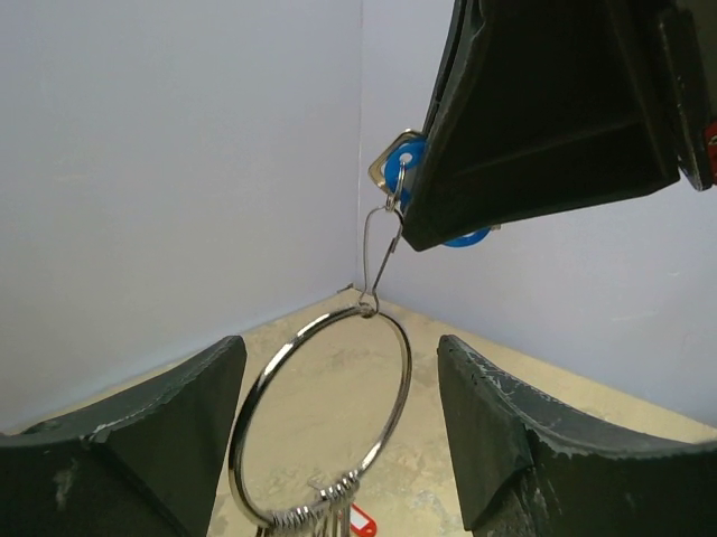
Q1. Which would the camera see as farther away: pixel (239, 112) or the blue tag @ (400, 172)?
A1. pixel (239, 112)

Q2. distance from camera to pixel (546, 516)?
A2. roughly 64 mm

Q3. Give the range difference of pixel (184, 55) relative to pixel (521, 388).
A3. roughly 489 mm

Q4. Is the gap between the camera and pixel (449, 462) smaller than 1000 mm?
A4. yes

Q5. Estimate how far from the lens pixel (453, 189) is.
A5. roughly 133 mm

Q6. Along the viewing direction, how far away is pixel (482, 391)?
A6. roughly 98 mm

